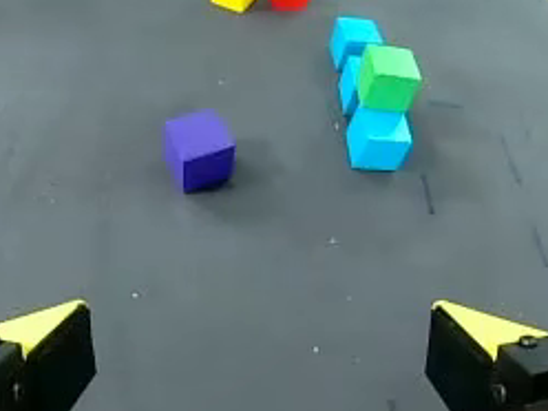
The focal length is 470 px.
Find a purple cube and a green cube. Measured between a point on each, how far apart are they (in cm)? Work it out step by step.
Purple cube: at (197, 138), depth ≈ 24.8 cm
Green cube: at (387, 82), depth ≈ 26.9 cm
Difference across the image ≈ 11.3 cm
Depth difference = 26.9 - 24.8 = 2.1 cm
Total distance = √(difference across the image² + depth difference²) = √(11.3² + 2.1²) = 11.5 cm
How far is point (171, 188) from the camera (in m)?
0.26
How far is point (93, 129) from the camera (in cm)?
27.6
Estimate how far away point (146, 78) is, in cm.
31.1
